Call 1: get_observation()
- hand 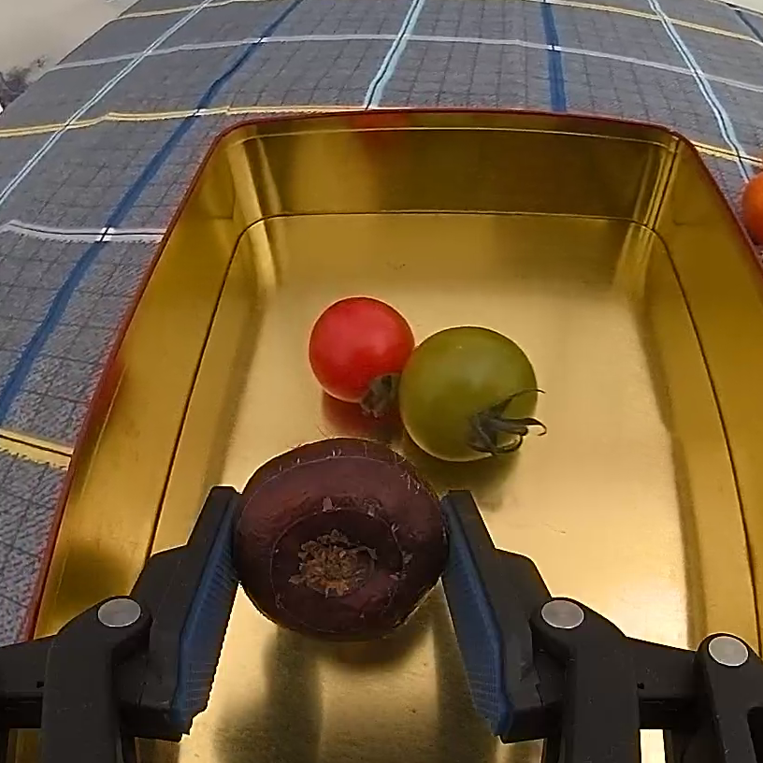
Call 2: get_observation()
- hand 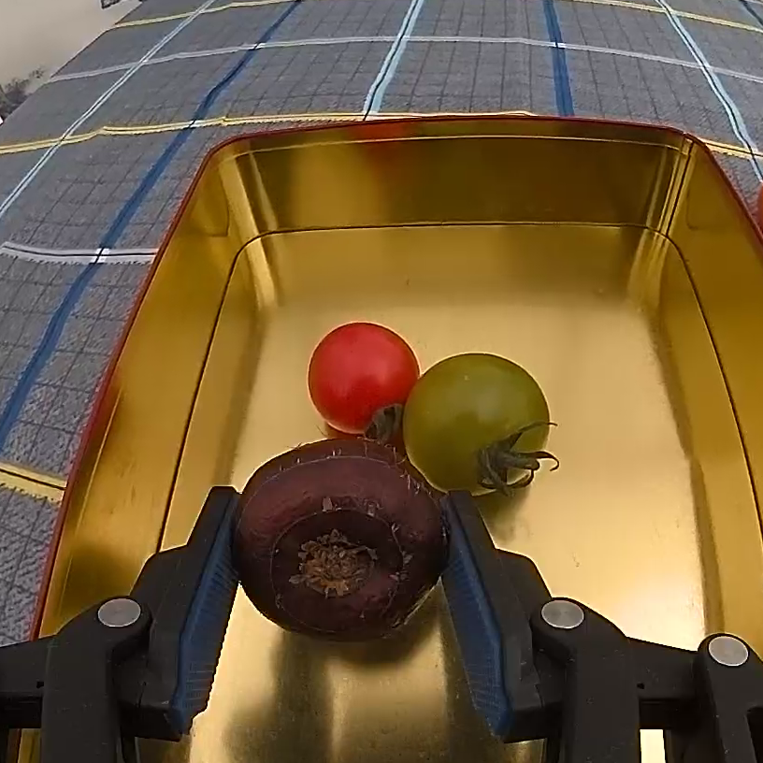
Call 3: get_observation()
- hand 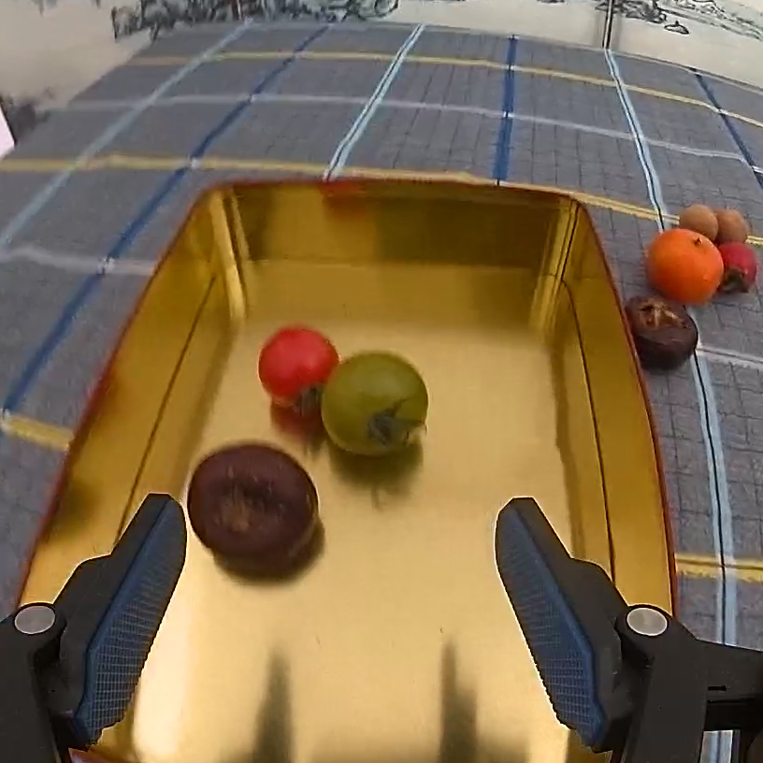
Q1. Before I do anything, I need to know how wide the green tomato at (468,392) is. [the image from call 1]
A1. Close to 38 mm.

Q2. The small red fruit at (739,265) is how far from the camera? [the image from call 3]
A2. About 243 mm.

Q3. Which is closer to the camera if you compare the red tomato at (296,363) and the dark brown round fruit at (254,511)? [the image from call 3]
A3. Going with the dark brown round fruit.

